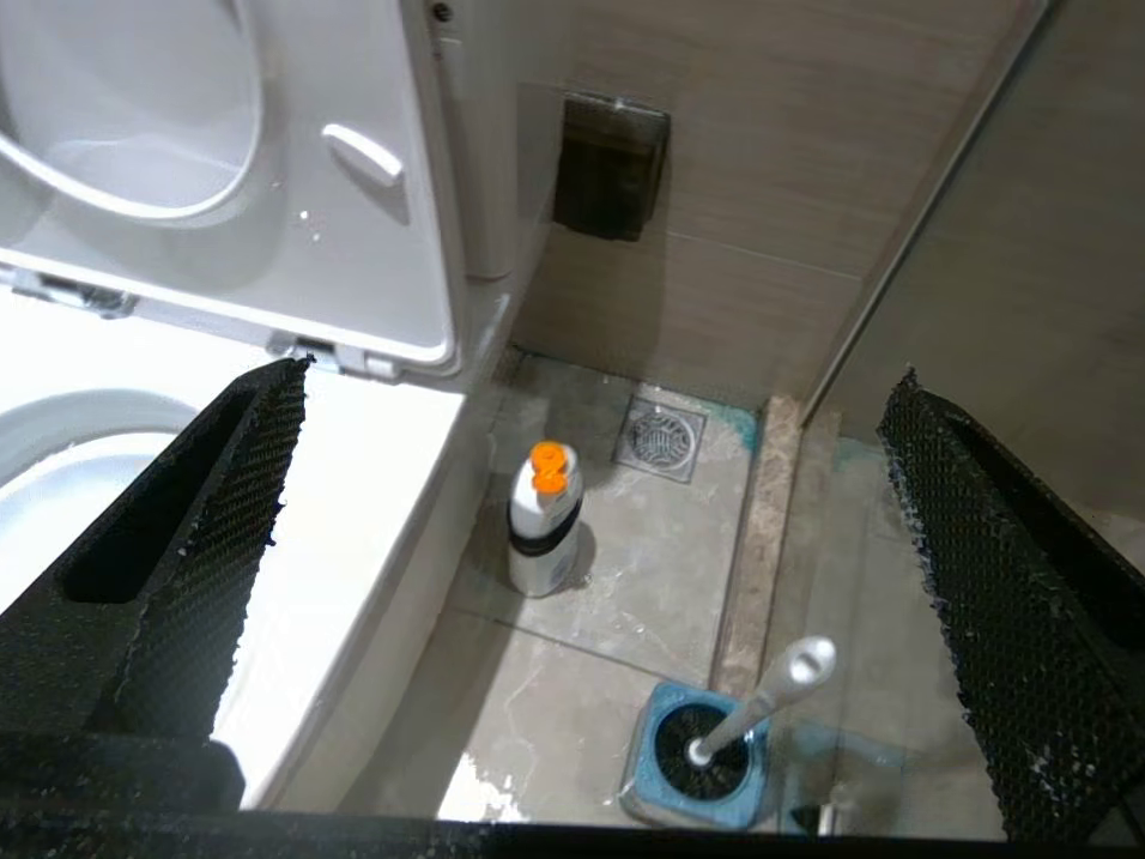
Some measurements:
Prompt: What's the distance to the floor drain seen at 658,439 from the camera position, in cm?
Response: I'd say 97 centimeters.

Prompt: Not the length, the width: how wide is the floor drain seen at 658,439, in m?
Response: 0.10 meters

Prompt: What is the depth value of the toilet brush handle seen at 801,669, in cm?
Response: That's 42 centimeters.

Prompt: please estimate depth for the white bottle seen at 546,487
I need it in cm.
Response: I'd say 64 centimeters.

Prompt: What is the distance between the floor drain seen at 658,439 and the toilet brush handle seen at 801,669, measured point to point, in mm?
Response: Just about 563 millimeters.

